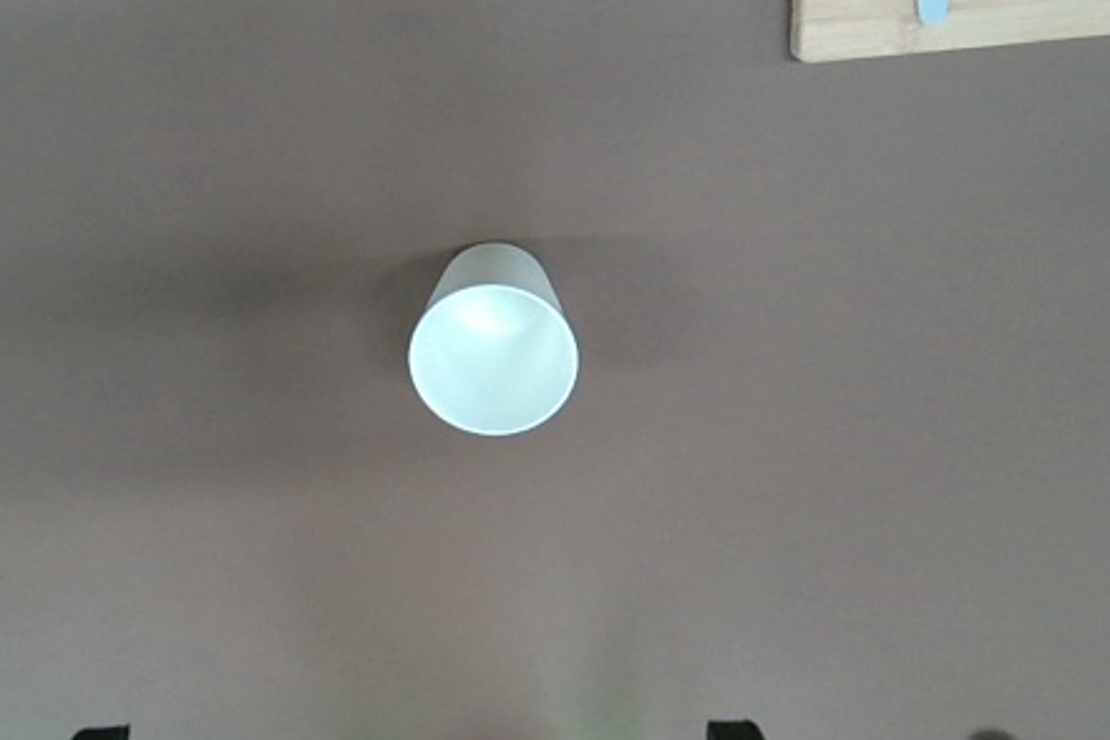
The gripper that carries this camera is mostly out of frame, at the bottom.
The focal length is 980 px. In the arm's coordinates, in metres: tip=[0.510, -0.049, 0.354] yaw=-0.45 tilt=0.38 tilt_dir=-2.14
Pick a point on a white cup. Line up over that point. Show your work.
White cup: at (492, 341)
Going straight down, the gripper lands at: (485, 162)
Error right in the image ≈ 0.003 m
Error up in the image ≈ -0.080 m
Image right, in the arm's axes = (cos(yaw), sin(yaw)) = (cos(-0.45), sin(-0.45)) = (0.900, -0.435)
Image up, in the arm's axes = (-sin(yaw), cos(yaw)) = (0.435, 0.900)
Move = error right * image right + error up * image up = 0.003 * (0.900, -0.435) + (-0.080) * (0.435, 0.900) = (-0.032, -0.073) m
Goal = tip + move = (0.510, -0.049) + (-0.032, -0.073) = (0.478, -0.122) m
Length of the move = sqrt((-0.032)^2 + (-0.073)^2) = 0.080 m
Lined up to begin with (within 0.02 m)? 0.080 >= 0.02, so no
